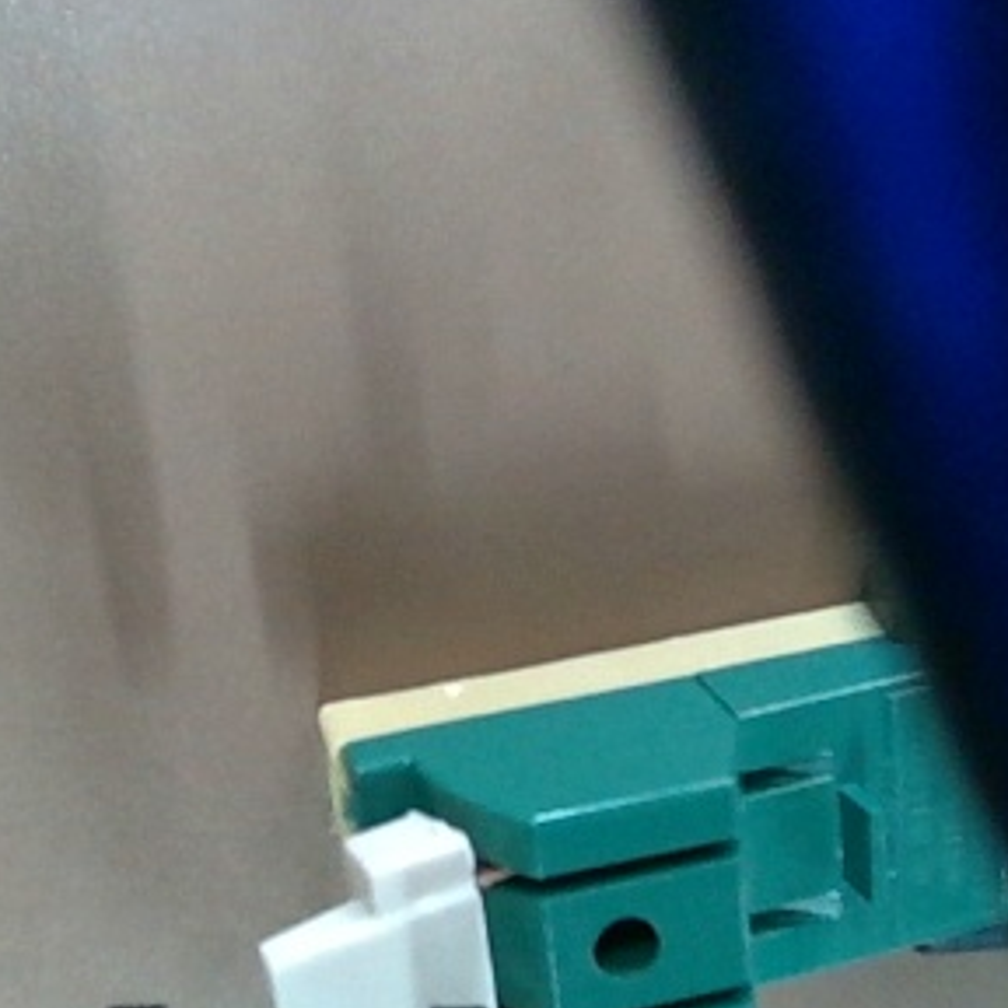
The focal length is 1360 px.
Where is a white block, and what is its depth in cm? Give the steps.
Location: (386, 1006)
Edges: (272, 995), (488, 954)
Size in pixels = sqrt((488 - 272)^2 + (995 - 954)^2) = 220 px
Physical size ≈ 2.6 cm
Depth = focal length * physical size / size in pixels = 1360 * 2.6 / 220 = 16.1 cm
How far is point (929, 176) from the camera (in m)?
0.18
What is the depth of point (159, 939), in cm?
20.9
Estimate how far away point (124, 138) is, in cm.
17.7
